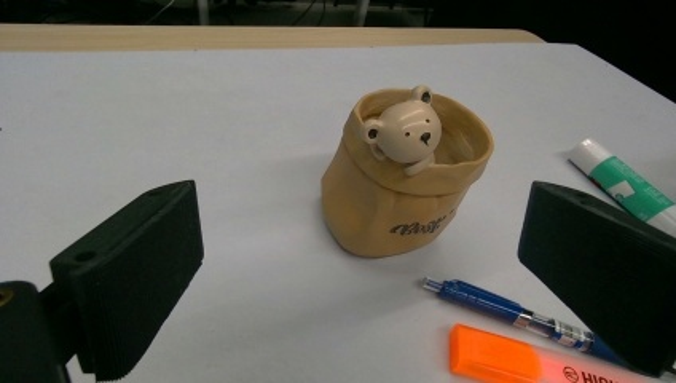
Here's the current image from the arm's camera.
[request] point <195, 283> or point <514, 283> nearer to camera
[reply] point <195, 283>
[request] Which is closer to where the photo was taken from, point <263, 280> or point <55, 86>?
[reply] point <263, 280>
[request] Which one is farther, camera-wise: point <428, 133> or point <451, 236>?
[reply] point <451, 236>
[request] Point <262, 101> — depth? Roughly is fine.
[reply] roughly 30 cm
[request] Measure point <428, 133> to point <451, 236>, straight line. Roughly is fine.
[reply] roughly 12 cm
